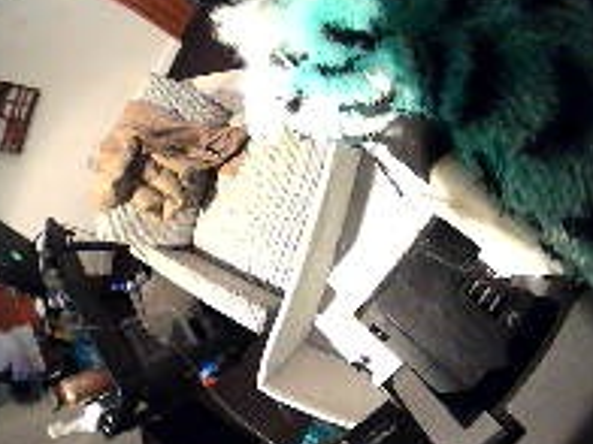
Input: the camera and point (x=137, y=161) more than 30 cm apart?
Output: Yep.
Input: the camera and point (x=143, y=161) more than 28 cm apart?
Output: Yep.
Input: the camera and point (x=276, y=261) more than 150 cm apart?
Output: Nope.
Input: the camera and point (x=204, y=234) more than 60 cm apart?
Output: Yep.
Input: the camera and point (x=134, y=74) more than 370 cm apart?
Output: Nope.
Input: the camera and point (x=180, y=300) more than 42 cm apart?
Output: Yep.
